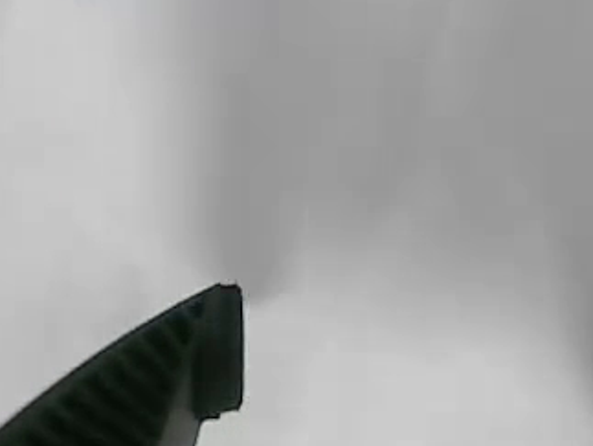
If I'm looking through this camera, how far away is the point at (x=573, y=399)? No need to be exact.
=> 13 centimetres from the camera.
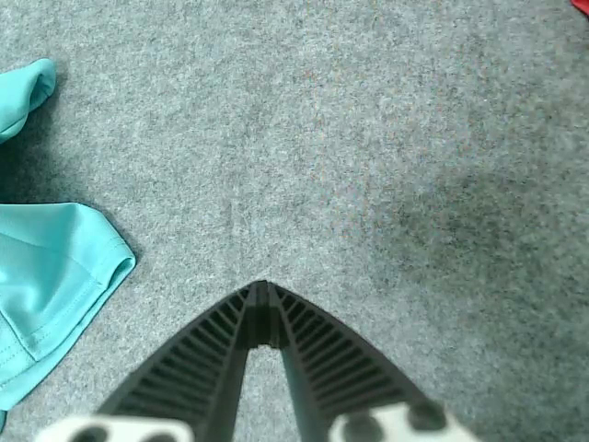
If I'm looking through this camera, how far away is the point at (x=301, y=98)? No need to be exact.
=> 25 centimetres from the camera.
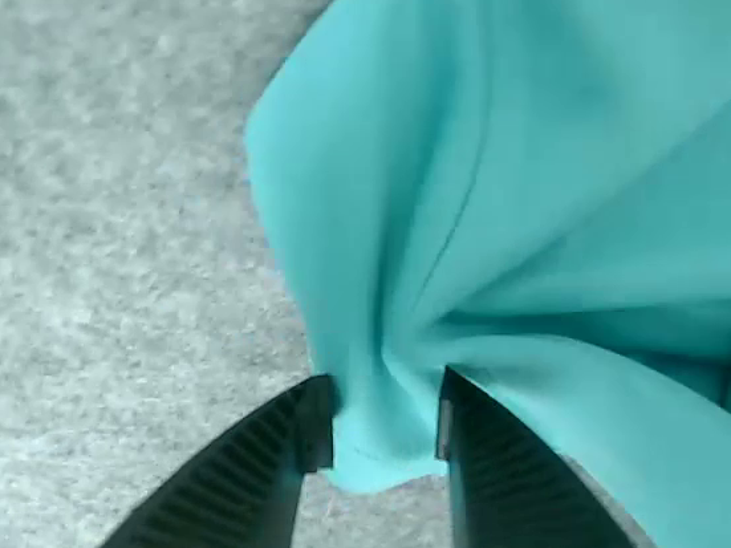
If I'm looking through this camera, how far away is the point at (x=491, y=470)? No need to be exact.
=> 10 centimetres from the camera.
